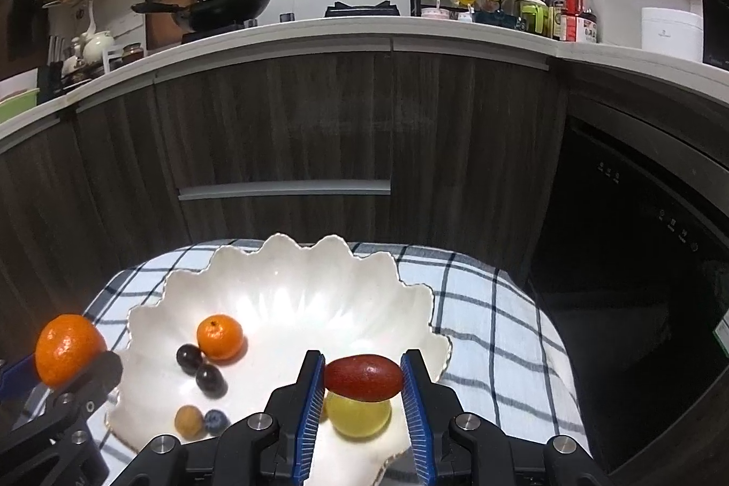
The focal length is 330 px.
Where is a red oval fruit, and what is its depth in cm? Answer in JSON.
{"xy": [364, 378], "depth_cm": 10.8}
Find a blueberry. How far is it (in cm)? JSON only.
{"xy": [216, 422], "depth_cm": 22.6}
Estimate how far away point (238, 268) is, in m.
0.339
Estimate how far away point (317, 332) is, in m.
0.323
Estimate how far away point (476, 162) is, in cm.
71.5
